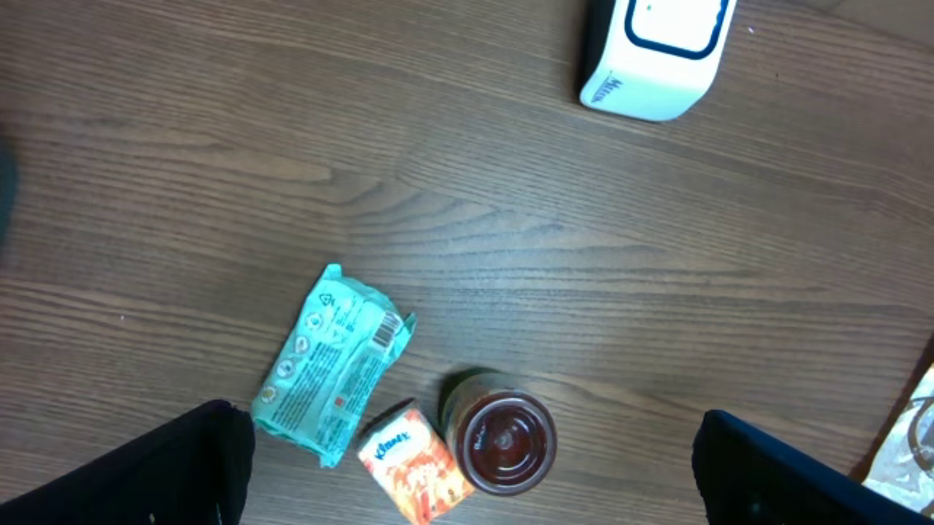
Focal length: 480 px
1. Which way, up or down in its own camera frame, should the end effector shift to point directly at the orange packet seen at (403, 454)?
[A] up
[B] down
B
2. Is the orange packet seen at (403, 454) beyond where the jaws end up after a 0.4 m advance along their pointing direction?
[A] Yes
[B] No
B
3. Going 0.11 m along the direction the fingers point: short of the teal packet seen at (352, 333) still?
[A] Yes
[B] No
A
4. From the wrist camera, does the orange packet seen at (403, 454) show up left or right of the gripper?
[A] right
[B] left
B
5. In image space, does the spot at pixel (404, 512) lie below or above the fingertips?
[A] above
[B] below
B
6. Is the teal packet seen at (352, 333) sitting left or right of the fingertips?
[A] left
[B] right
A
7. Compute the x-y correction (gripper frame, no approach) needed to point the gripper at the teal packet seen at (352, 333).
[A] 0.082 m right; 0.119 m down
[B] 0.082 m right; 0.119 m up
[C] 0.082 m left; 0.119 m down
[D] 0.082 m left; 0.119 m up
C
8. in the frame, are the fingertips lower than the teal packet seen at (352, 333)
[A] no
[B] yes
B
